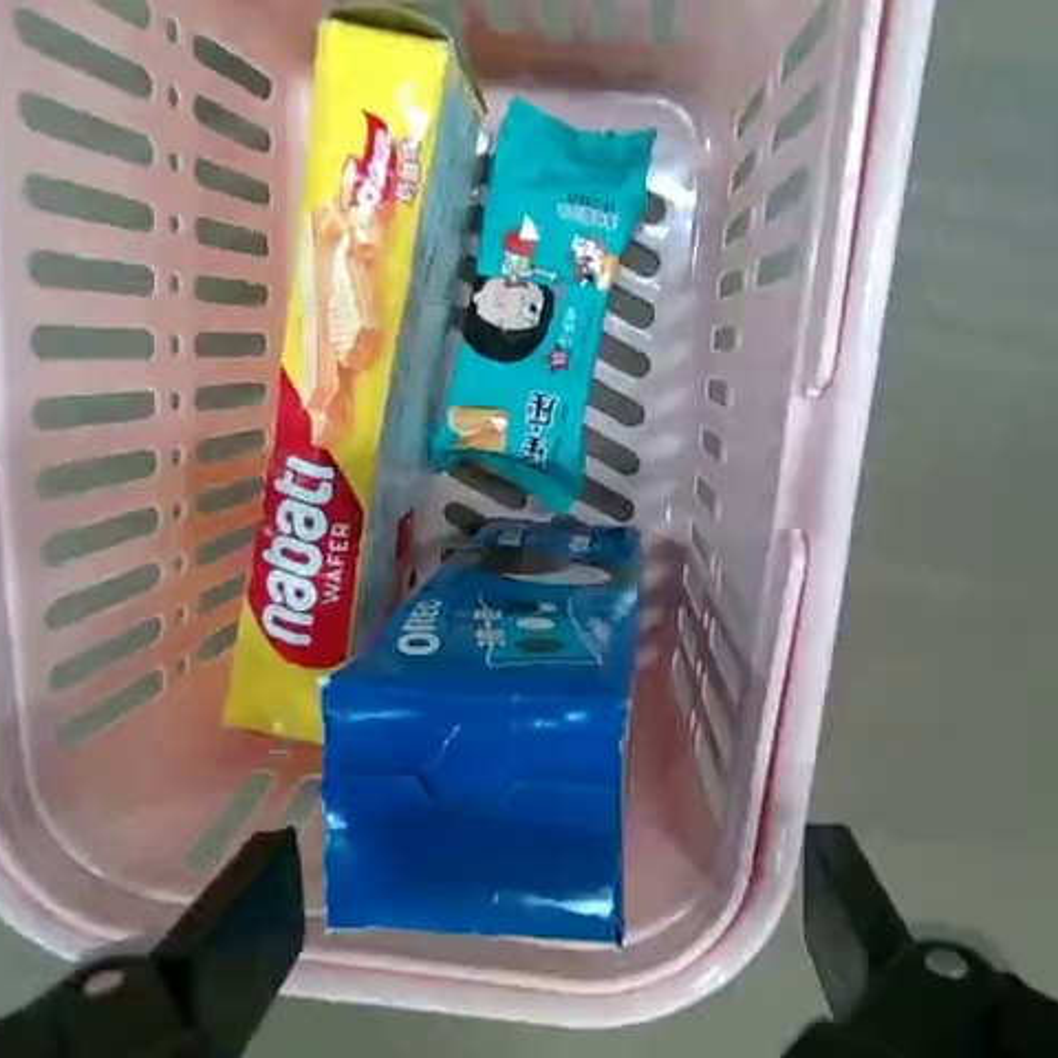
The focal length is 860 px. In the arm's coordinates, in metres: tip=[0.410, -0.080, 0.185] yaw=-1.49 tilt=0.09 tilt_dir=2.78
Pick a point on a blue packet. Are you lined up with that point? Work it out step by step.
Blue packet: pixel (483, 761)
Going straight down, the gripper lands at: (563, 811)
Offset right in the image ≈ -0.015 m
Offset up in the image ≈ 0.010 m
Image right, in the arm's axes = (cos(yaw), sin(yaw)) = (cos(-1.49), sin(-1.49)) = (0.081, -0.997)
Image up, in the arm's axes = (-sin(yaw), cos(yaw)) = (0.997, 0.081)
Move = offset right × image right + offset up × image up = -0.015 × (0.081, -0.997) + 0.010 × (0.997, 0.081) = (0.009, 0.016) m
Goal = tip + move = (0.410, -0.080) + (0.009, 0.016) = (0.419, -0.064) m
Distance to move = √(0.009² + 0.016²) = 0.018 m
Lined up (within 0.02 m)? 0.018 < 0.02, so yes
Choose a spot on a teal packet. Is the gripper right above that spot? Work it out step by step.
Teal packet: pixel (541, 298)
Going straight down, the gripper lands at: (563, 811)
Offset right in the image ≈ -0.018 m
Offset up in the image ≈ 0.105 m
Image right, in the arm's axes = (cos(yaw), sin(yaw)) = (cos(-1.49), sin(-1.49)) = (0.081, -0.997)
Image up, in the arm's axes = (-sin(yaw), cos(yaw)) = (0.997, 0.081)
Move = offset right × image right + offset up × image up = -0.018 × (0.081, -0.997) + 0.105 × (0.997, 0.081) = (0.103, 0.026) m
Goal = tip + move = (0.410, -0.080) + (0.103, 0.026) = (0.513, -0.054) m
Distance to move = √(0.103² + 0.026²) = 0.106 m
Lined up (within 0.02 m)? 0.106 ≥ 0.02, so no
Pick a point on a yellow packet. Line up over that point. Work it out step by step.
Yellow packet: pixel (342, 397)
Going straight down, the gripper lands at: (563, 811)
Offset right in the image ≈ -0.064 m
Offset up in the image ≈ 0.075 m
Image right, in the arm's axes = (cos(yaw), sin(yaw)) = (cos(-1.49), sin(-1.49)) = (0.081, -0.997)
Image up, in the arm's axes = (-sin(yaw), cos(yaw)) = (0.997, 0.081)
Move = offset right × image right + offset up × image up = -0.064 × (0.081, -0.997) + 0.075 × (0.997, 0.081) = (0.070, 0.070) m
Goal = tip + move = (0.410, -0.080) + (0.070, 0.070) = (0.480, -0.010) m
Distance to move = √(0.070² + 0.070²) = 0.099 m
Lined up before moving (within 0.02 m)? 0.099 ≥ 0.02, so no
